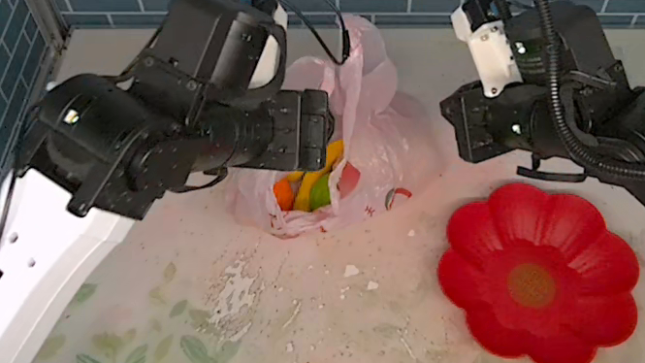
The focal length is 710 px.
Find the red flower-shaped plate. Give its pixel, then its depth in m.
(539, 277), 0.947 m
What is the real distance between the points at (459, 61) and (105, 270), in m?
0.631
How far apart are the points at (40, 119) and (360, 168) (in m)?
0.510
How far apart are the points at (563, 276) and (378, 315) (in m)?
0.253
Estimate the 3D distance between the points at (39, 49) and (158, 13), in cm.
21.4
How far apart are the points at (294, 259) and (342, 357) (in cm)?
14.8
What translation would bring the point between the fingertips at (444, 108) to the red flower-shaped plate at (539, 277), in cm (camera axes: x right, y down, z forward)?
14.8, 22.8, 21.2
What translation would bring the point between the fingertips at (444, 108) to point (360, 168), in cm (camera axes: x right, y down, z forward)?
-8.9, 7.8, 15.5
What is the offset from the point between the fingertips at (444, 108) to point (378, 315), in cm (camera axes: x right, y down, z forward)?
-6.6, 27.0, 18.0
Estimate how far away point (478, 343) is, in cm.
84.0
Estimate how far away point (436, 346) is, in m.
0.887
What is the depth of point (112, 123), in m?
0.409
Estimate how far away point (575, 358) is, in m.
0.836
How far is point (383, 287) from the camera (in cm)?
94.0
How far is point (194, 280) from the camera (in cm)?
94.3
